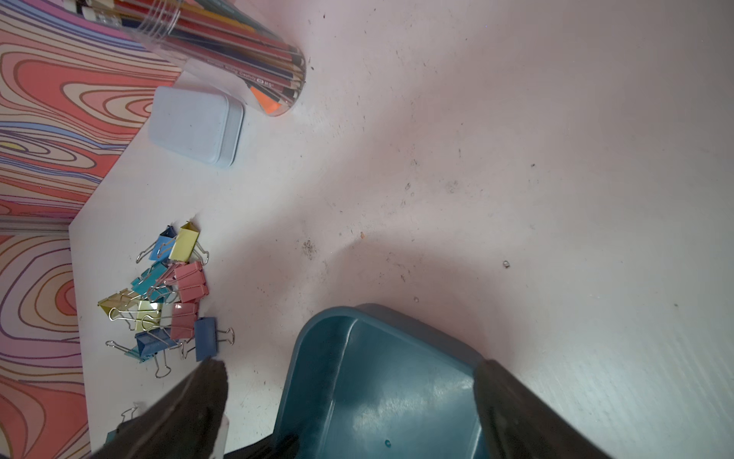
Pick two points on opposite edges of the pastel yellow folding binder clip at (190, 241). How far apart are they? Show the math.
True span ≈ 5.5 cm
Opposite edges: (188, 260), (193, 224)
Span in the image = √((193 - 188)² + (260 - 224)²) = 36 px
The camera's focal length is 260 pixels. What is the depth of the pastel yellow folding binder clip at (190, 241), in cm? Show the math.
Distance from the camera = focal length · true span / span in the image = 260 · 5.5 / 36 = 39.7 cm
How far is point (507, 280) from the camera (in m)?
0.204
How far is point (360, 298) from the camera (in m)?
0.264
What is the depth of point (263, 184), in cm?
33.7
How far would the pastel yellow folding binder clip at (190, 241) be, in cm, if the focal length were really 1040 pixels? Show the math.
Distance from the camera = focal length · true span / span in the image = 1040 · 5.5 / 36 = 158.9 cm
